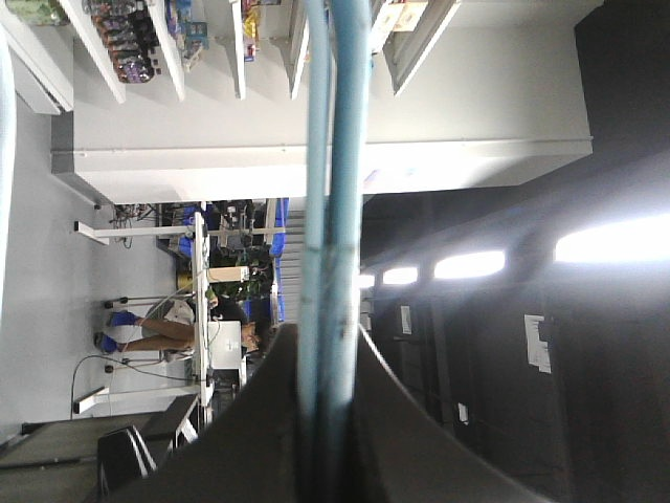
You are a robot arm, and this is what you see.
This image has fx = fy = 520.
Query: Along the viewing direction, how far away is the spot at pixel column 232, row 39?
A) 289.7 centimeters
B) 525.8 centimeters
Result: A) 289.7 centimeters
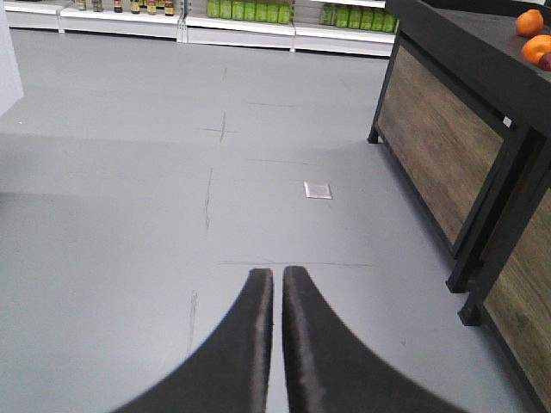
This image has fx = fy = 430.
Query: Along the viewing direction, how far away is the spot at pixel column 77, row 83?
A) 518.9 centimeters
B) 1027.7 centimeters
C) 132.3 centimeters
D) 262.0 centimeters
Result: D) 262.0 centimeters
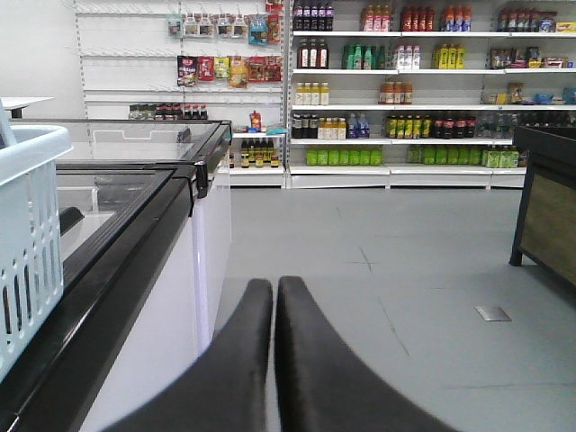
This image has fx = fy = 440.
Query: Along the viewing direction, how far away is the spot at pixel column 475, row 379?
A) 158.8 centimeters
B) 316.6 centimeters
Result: A) 158.8 centimeters
